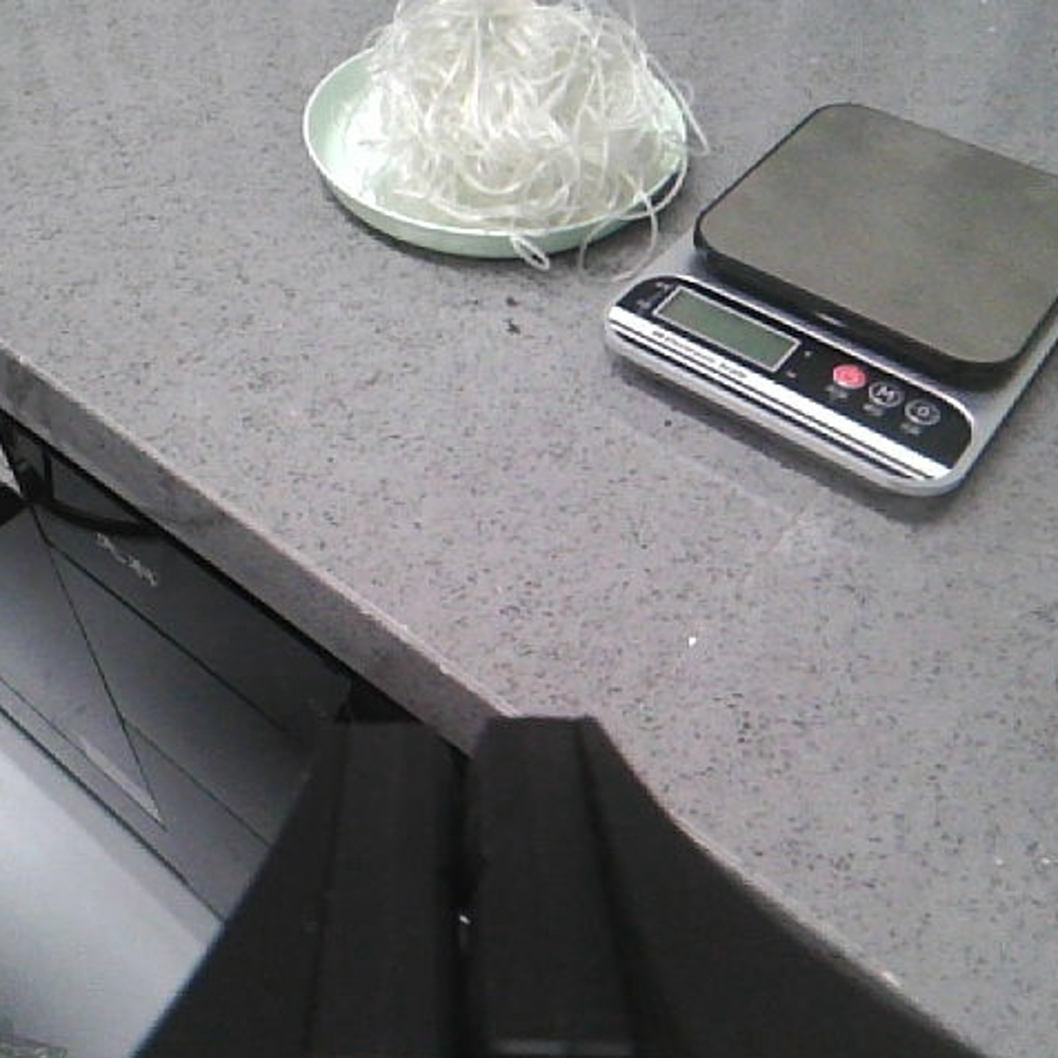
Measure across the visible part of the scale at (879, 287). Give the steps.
Physical size ~ 14.2 cm
Edge pixels: (712, 202), (1038, 365)
Size in pixels = sqrt((1038 - 712)**2 + (365 - 202)**2) = 364 px
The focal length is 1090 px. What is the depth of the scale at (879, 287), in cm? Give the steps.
Distance = focal length * physical size / size in pixels = 1090 * 14.2 / 364 = 42.5 cm
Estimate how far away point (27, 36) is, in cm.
62.0
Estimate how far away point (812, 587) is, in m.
0.378
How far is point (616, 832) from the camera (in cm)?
8.9
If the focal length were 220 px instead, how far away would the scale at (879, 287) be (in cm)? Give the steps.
Distance = focal length * physical size / size in pixels = 220 * 14.2 / 364 = 8.6 cm
